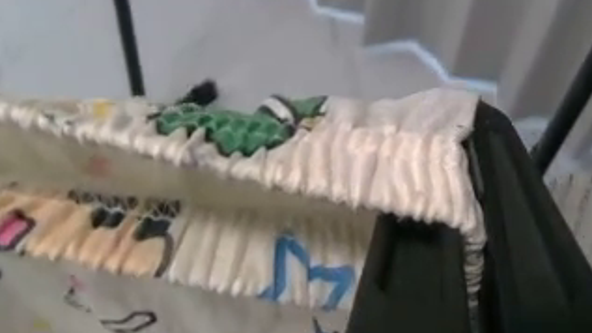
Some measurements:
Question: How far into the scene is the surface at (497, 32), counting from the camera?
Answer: 134 centimeters

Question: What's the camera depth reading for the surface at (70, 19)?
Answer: 153 centimeters

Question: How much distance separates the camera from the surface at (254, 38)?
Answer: 155 centimeters

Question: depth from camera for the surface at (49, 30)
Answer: 151 centimeters

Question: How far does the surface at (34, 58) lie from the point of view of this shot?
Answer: 145 centimeters

